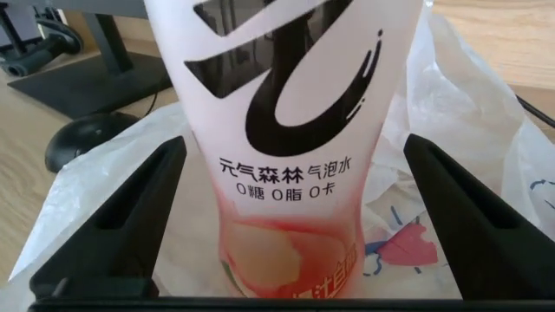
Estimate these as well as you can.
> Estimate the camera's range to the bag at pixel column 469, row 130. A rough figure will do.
194 millimeters.
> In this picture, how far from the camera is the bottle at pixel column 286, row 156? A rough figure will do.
67 millimeters.
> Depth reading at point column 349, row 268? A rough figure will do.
109 millimeters.
